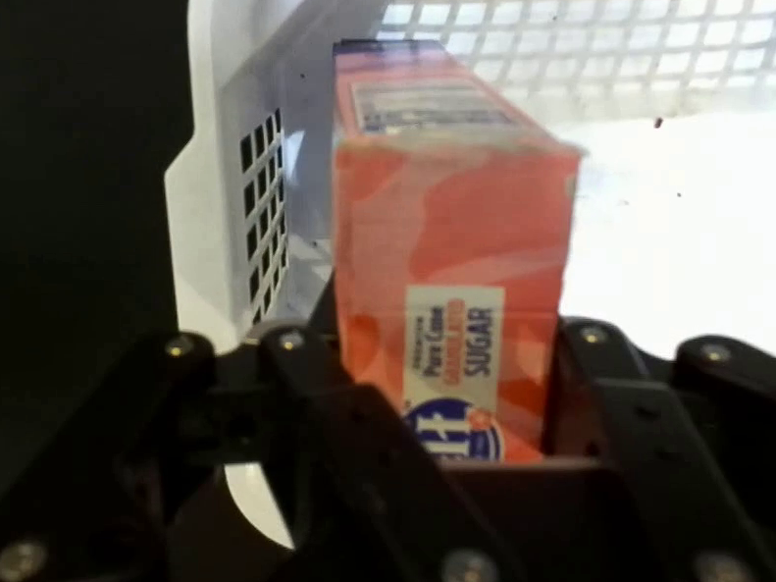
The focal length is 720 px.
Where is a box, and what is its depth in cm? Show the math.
Position in the image: (451, 175)
Endpoints: (336, 251), (567, 251)
Apparent span = 567 - 336 = 231 px
Real span ≈ 4.0 cm
Distance = focal length * real span / apparent span = 720 * 4.0 / 231 = 12.5 cm
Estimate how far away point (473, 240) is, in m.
0.123
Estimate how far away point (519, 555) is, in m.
0.082
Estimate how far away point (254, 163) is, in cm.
23.2
